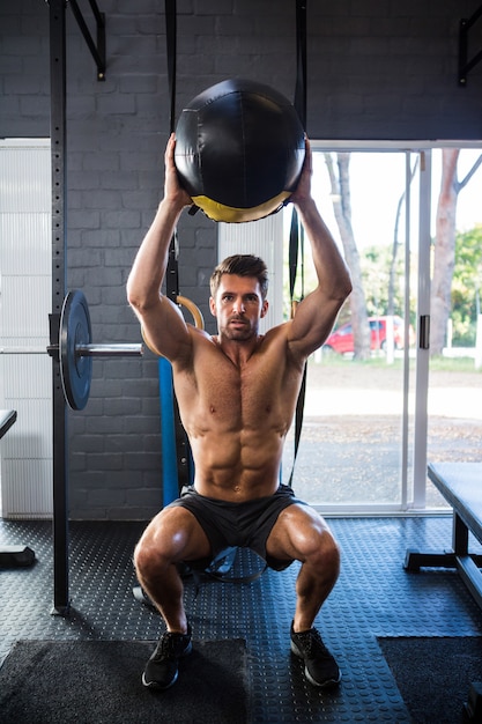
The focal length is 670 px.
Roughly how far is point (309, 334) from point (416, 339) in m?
1.65

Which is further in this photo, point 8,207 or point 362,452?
point 362,452

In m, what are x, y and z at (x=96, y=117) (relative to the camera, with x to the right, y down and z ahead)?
(-0.76, -1.29, 3.55)

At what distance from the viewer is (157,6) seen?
3.50 m

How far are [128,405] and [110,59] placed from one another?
71.7 inches

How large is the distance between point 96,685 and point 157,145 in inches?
102

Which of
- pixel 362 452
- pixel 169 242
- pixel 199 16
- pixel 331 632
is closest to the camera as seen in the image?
pixel 169 242

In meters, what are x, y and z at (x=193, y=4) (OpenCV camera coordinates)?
(-0.25, -1.86, 3.50)

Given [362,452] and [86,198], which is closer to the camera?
[86,198]

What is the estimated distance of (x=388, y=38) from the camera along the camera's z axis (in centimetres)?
355

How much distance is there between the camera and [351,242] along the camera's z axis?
12.4 feet

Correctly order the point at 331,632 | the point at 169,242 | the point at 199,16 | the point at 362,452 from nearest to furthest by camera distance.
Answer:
the point at 169,242, the point at 331,632, the point at 199,16, the point at 362,452

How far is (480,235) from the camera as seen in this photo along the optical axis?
3.89 metres

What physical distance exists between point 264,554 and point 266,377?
23.0 inches

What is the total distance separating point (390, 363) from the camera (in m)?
3.85

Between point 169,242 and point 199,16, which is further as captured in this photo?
point 199,16

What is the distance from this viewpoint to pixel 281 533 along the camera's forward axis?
2.16m

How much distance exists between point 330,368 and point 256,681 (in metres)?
2.68

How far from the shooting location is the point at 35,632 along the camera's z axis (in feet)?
8.10

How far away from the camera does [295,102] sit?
212 centimetres

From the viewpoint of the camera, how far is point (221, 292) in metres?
2.30

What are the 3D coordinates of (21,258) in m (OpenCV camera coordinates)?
(-1.18, -0.56, 3.63)

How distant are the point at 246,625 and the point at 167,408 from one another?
122 cm
